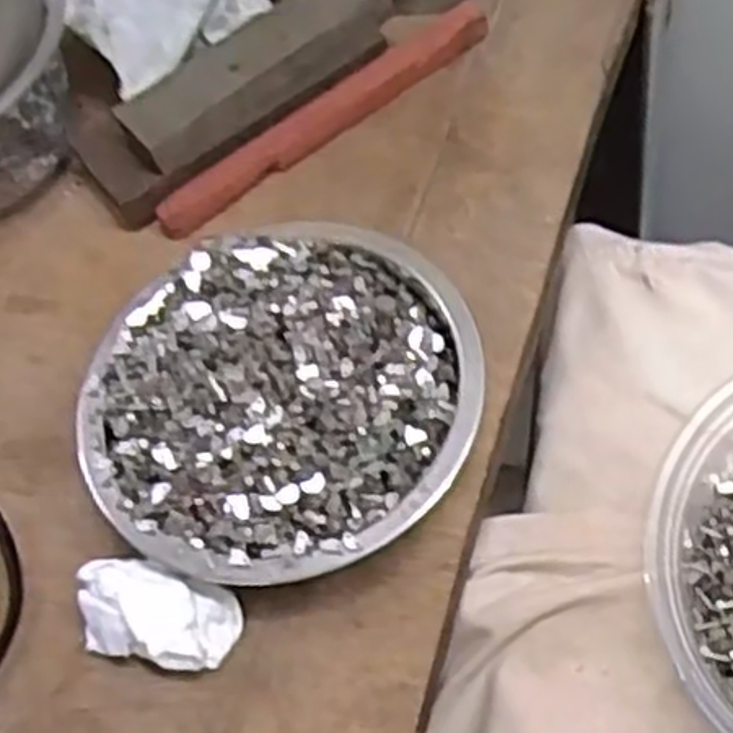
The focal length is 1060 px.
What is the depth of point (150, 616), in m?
0.30
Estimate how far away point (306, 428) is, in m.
0.32
